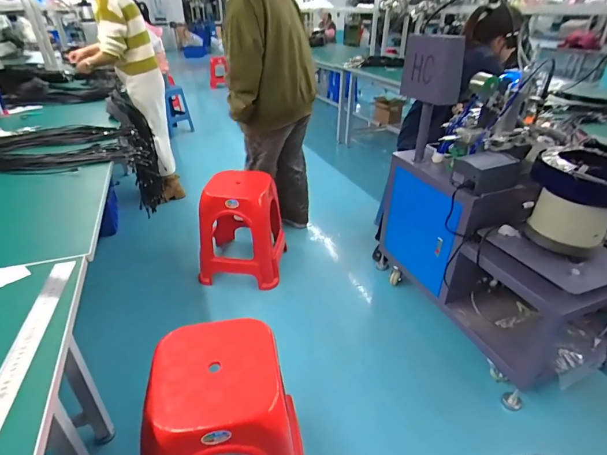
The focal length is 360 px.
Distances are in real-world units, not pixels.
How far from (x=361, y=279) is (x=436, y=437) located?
83.5 centimetres

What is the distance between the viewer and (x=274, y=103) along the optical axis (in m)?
1.784

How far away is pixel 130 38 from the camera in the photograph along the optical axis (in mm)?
2264

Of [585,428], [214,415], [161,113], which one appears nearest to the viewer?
[214,415]

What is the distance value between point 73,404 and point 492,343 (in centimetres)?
143.6

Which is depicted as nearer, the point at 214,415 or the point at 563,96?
the point at 214,415

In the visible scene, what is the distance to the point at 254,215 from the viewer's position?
5.542 feet

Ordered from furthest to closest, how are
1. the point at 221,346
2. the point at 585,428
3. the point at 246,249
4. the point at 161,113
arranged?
the point at 161,113 → the point at 246,249 → the point at 585,428 → the point at 221,346

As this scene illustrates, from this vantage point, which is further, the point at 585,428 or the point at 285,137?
the point at 285,137

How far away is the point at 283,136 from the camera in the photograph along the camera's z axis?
2035mm

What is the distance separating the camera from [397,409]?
1584 mm

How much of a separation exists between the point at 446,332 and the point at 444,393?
0.803 feet

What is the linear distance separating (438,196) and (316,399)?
3.617 ft

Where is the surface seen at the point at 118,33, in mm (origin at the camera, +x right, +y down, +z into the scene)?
(-1140, -1200, 2203)

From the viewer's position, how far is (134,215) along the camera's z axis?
79.96 inches

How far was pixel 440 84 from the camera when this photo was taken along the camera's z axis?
1.342 meters

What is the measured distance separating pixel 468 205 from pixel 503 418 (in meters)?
0.811

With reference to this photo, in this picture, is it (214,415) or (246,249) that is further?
(246,249)

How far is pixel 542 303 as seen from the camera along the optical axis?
1062 mm

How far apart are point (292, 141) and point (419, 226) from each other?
0.988m

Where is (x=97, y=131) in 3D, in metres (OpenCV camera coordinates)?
(-0.854, -0.399, 1.482)

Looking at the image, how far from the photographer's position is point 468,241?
1.322 meters

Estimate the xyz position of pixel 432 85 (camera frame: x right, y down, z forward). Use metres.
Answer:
(0.500, -0.550, 1.377)
